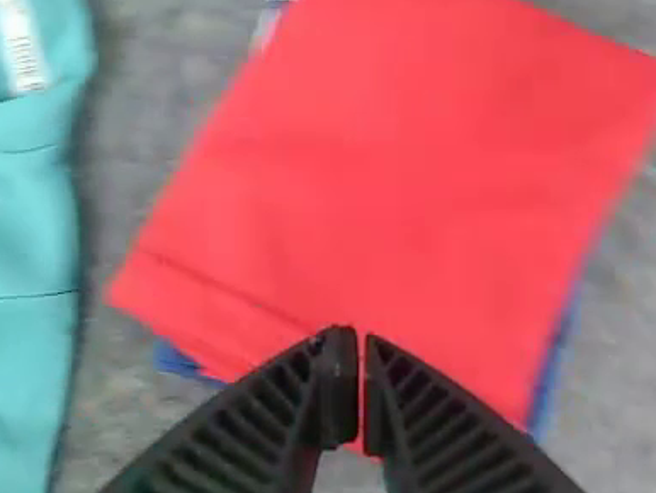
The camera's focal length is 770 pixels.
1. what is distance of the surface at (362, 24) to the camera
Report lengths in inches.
About 10.2 inches.
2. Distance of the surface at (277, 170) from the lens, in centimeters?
About 25.1 centimeters.
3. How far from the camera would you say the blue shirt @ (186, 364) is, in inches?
About 10.3 inches.
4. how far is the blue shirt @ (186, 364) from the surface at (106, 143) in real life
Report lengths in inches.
About 3.4 inches.
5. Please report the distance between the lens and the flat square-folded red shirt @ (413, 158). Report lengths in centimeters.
About 25.3 centimeters.
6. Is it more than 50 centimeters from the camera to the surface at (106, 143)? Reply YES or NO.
NO.
